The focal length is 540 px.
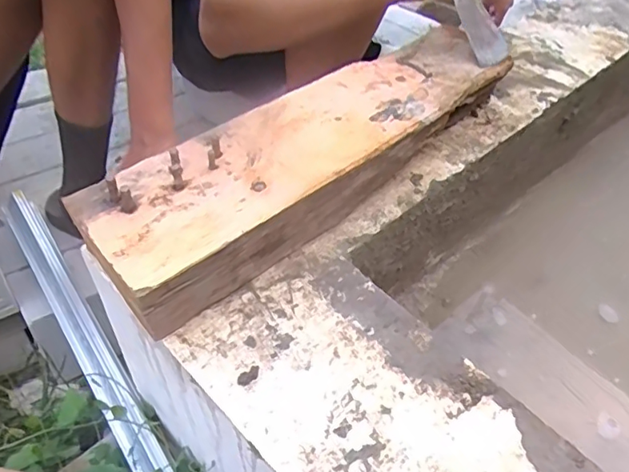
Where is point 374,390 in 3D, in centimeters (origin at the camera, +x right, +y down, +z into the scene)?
(4.3, 11.2, 39.1)

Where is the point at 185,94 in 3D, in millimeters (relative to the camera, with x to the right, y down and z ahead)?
(-350, -383, 1460)

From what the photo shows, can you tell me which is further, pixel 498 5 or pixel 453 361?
pixel 498 5

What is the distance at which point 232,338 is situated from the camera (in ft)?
1.36

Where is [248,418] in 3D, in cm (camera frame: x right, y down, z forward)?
(-4.5, 12.5, 36.9)

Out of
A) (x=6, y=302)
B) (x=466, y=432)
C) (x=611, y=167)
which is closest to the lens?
(x=466, y=432)

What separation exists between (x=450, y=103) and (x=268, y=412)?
0.36 m

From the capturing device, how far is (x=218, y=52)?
2.903 feet

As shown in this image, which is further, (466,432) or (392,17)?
(392,17)

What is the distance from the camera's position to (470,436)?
374 mm

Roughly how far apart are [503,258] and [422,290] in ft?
0.50

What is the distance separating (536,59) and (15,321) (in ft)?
2.89

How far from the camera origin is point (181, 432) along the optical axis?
0.61 m

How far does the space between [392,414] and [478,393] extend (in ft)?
0.22

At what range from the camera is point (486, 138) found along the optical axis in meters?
0.62

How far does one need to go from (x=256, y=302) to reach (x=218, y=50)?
58.8 cm

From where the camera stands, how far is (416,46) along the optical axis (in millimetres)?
645

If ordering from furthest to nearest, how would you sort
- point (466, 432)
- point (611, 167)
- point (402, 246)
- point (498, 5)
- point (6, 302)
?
1. point (498, 5)
2. point (611, 167)
3. point (6, 302)
4. point (402, 246)
5. point (466, 432)

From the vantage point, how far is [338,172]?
1.524ft

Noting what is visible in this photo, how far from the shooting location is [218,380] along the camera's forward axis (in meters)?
0.39

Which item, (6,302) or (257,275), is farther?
(6,302)

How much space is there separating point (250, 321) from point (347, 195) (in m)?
0.14

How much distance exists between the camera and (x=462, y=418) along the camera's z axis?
38.1 centimetres
